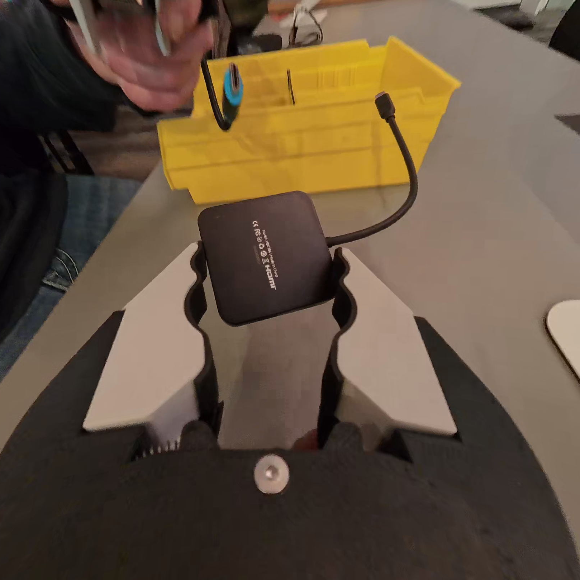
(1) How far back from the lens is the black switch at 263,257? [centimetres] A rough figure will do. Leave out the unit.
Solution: 13
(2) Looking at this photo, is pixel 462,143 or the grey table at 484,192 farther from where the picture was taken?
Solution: pixel 462,143
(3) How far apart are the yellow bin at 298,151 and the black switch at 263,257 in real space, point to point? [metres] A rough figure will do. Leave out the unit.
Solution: 0.21
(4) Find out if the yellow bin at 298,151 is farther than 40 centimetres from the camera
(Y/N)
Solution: N
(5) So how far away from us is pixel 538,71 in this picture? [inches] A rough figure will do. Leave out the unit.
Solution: 22
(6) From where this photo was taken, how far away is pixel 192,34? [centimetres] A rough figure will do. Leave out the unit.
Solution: 17
